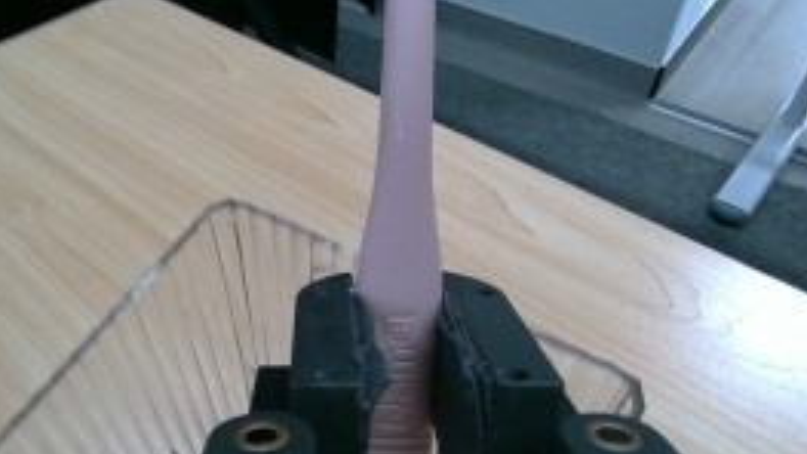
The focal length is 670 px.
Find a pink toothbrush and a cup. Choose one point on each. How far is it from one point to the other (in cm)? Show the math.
Pink toothbrush: pixel (400, 231), depth ≈ 8.8 cm
Cup: pixel (151, 369), depth ≈ 17.0 cm
Offset in the image plane ≈ 6.2 cm
Depth offset = 17.0 − 8.8 = 8.2 cm
Straight-line distance = √(offset in the image plane² + depth offset²) = √(6.2² + 8.2²) = 10.3 cm
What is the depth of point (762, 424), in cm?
25.6
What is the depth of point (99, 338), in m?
0.150
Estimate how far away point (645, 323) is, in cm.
28.9
